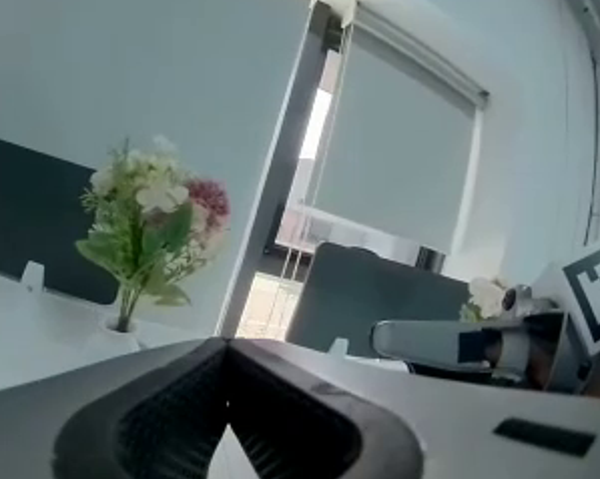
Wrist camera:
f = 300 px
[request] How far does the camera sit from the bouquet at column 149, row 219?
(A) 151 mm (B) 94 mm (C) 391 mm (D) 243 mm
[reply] (D)
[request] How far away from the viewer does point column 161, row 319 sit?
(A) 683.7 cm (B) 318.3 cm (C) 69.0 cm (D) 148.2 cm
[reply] (C)
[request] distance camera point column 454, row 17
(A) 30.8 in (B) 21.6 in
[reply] (A)
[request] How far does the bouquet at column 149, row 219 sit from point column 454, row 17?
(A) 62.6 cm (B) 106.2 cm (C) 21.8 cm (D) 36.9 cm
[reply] (B)
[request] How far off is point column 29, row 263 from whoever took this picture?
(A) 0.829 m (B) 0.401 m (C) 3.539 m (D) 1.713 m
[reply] (B)
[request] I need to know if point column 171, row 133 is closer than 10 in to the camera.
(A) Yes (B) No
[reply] (B)
